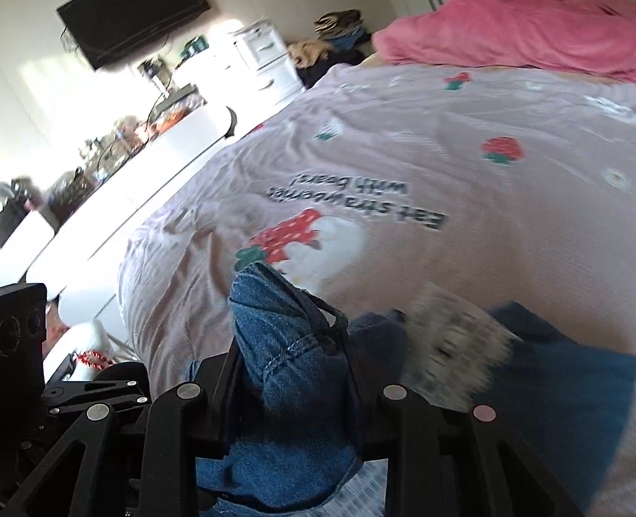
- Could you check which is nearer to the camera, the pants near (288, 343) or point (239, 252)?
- The pants near (288, 343).
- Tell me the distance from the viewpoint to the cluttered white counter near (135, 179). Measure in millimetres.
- 1061 mm.
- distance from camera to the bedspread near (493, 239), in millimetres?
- 235 mm.
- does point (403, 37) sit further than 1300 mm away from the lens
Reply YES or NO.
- NO.
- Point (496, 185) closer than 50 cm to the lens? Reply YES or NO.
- YES.
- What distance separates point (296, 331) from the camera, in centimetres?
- 8.9 cm.
